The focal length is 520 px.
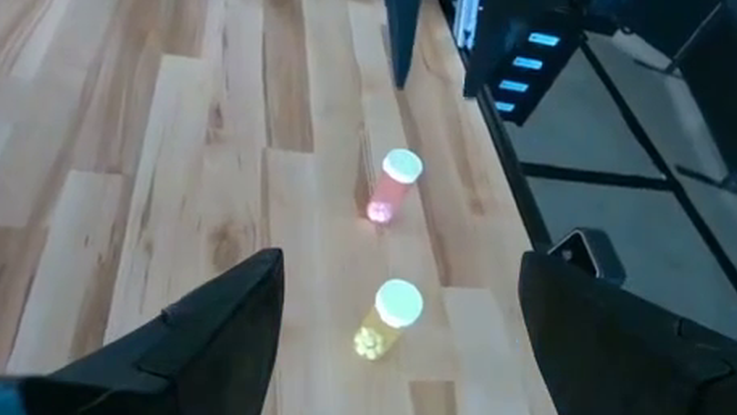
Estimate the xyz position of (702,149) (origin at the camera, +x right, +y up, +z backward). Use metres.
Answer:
(1.501, 0.262, -2.330)

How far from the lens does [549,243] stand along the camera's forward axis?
0.45 meters

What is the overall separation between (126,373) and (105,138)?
37.4cm

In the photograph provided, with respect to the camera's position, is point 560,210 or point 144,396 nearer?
point 144,396

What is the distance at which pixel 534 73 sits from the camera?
78.0 cm

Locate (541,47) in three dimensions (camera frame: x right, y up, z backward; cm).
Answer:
(25.0, 23.2, -74.9)

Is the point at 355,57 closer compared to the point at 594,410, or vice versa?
the point at 594,410

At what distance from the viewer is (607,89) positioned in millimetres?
2418

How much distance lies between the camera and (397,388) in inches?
13.11

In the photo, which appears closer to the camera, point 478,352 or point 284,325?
point 284,325

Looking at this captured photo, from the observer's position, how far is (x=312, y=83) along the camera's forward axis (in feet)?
1.62

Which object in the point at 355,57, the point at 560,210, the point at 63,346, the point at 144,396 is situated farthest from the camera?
the point at 560,210

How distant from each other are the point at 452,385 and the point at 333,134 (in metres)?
0.23

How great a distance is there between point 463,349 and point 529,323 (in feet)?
0.90

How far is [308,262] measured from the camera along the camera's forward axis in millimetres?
371

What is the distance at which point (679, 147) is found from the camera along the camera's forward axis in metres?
2.29

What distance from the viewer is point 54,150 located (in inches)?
14.32

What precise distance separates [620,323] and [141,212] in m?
0.34

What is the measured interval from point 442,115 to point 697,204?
196.4 centimetres

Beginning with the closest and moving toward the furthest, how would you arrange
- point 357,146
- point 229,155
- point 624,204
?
point 229,155
point 357,146
point 624,204

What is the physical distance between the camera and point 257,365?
3.42 inches

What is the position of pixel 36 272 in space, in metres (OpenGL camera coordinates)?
(-0.199, -0.038, -0.310)

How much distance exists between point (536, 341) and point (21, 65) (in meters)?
0.45
